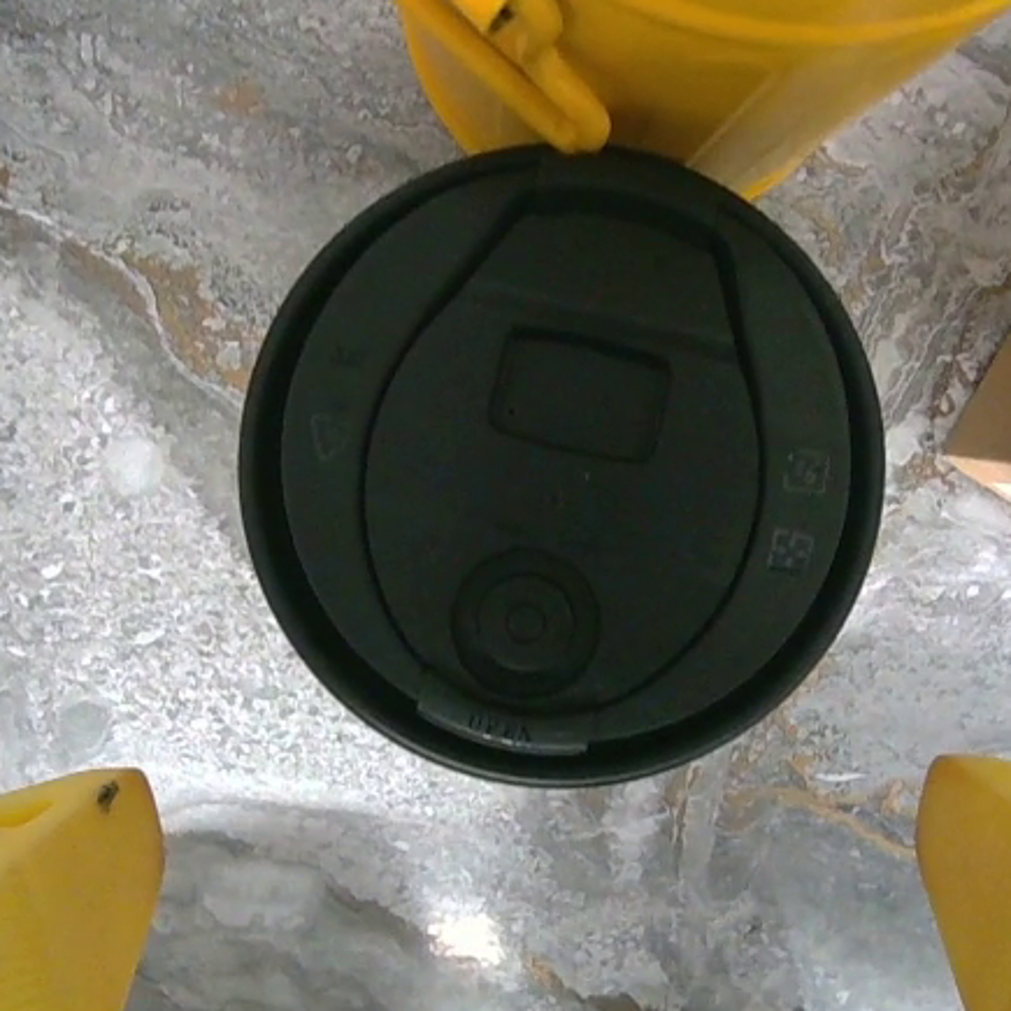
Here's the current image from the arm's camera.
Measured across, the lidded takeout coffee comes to 8.4 centimetres.
